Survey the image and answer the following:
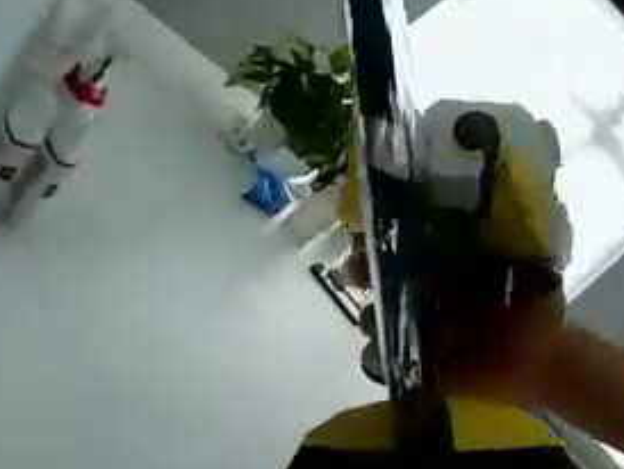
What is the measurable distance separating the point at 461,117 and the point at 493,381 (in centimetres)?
14.6

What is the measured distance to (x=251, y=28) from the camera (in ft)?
8.686

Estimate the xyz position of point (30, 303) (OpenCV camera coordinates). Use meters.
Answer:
(-0.214, 0.057, 0.316)

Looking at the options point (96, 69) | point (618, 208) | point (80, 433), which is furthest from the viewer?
point (618, 208)

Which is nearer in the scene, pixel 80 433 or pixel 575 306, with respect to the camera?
pixel 80 433

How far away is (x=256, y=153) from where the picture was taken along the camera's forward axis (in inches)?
42.52

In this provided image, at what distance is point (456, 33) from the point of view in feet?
7.872

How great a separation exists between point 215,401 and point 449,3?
8.453 feet

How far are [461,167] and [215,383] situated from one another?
0.343 metres

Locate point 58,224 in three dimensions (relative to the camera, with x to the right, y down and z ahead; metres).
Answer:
(-0.238, -0.002, 0.404)

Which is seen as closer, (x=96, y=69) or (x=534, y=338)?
(x=534, y=338)

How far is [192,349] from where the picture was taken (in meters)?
0.466

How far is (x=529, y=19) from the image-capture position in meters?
2.295

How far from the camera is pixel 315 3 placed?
8.400 feet

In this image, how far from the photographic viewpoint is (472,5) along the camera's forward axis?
2.374m

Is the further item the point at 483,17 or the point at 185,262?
the point at 483,17

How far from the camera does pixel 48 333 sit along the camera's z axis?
31.6cm

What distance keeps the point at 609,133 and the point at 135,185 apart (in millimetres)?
2470

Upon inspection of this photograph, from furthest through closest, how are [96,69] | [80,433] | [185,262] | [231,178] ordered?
[231,178], [185,262], [96,69], [80,433]

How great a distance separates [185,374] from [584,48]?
2.669 meters

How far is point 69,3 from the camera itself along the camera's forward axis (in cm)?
27.0

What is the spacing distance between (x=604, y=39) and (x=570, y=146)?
0.695 meters

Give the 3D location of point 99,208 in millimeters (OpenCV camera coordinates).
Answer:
(-230, -21, 481)
